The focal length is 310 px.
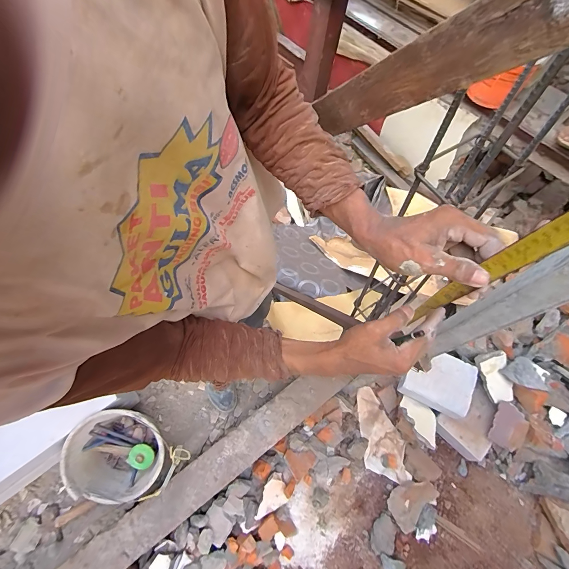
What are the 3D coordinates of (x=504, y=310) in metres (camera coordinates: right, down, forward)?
(0.252, 0.030, 0.357)

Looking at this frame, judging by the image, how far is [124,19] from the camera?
0.17 metres

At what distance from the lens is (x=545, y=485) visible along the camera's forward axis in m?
1.11

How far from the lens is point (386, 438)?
1.26 meters

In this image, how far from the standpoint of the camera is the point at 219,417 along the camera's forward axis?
126.9 centimetres

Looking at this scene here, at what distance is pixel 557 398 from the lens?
1154mm

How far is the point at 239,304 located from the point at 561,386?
1.36 meters

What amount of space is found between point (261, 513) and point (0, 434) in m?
0.97

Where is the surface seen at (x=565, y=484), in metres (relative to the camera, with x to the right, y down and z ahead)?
(0.986, 0.701, 1.093)

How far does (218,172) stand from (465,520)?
142.7cm

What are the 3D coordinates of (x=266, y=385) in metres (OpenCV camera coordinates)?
(-0.076, 0.432, 1.327)

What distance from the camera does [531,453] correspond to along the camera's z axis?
1.15 m

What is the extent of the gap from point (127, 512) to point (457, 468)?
1.21 metres

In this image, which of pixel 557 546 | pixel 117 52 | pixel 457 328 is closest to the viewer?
pixel 117 52

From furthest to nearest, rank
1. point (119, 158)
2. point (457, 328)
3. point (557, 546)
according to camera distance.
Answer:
point (557, 546)
point (457, 328)
point (119, 158)

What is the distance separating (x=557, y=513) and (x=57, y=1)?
5.380ft

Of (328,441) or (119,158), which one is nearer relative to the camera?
(119,158)

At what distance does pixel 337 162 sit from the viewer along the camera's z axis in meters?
0.36

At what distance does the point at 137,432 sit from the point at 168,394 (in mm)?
180

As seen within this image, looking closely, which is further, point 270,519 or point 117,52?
point 270,519

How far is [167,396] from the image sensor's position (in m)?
1.27

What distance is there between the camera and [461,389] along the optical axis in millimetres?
1145

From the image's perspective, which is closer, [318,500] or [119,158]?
[119,158]
